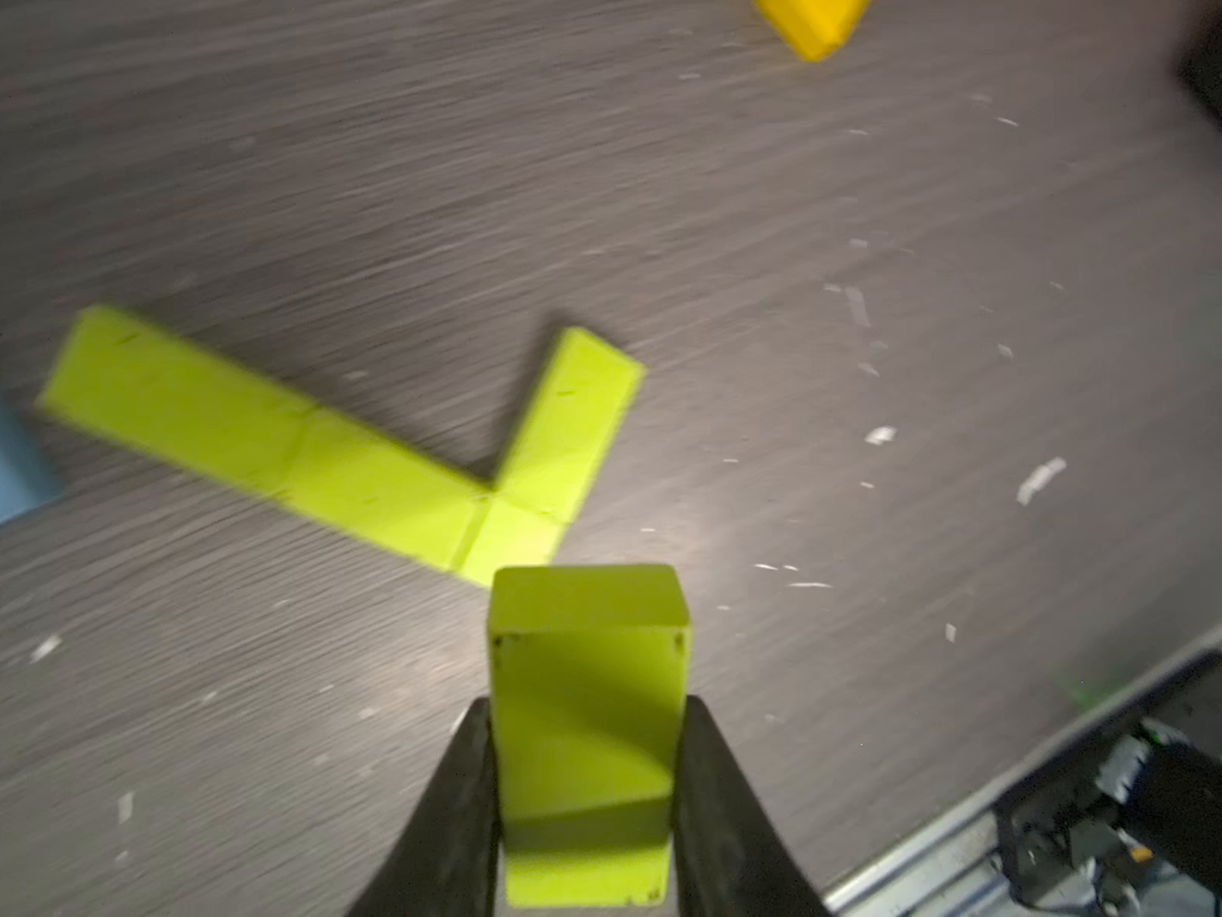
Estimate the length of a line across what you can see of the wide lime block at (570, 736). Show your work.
True size ≈ 2.8 cm
Edges: (493, 738), (679, 734)
Apparent size = √((679 - 493)² + (738 - 734)²) = 186 px
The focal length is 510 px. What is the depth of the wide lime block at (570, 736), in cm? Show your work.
Depth = focal length · true size / apparent size = 510 · 2.8 / 186 = 7.7 cm
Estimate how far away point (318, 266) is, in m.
0.164
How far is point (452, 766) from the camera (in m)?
0.077
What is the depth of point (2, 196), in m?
0.140
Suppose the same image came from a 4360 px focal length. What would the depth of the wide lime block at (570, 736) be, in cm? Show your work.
Depth = focal length · true size / apparent size = 4360 · 2.8 / 186 = 65.6 cm
